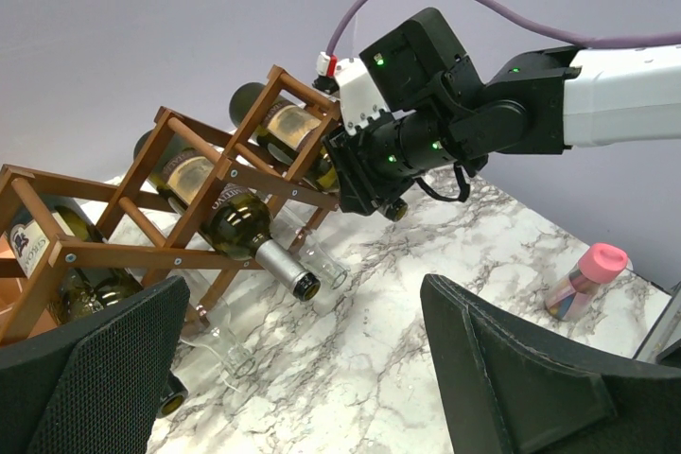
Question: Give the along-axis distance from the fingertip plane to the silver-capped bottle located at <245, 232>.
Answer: 191 mm

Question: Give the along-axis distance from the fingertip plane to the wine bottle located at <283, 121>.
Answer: 369 mm

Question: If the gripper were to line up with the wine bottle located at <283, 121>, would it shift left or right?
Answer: left

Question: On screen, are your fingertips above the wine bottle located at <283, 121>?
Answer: no

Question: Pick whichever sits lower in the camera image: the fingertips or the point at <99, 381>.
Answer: the point at <99, 381>

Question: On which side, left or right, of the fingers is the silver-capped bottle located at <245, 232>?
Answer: left

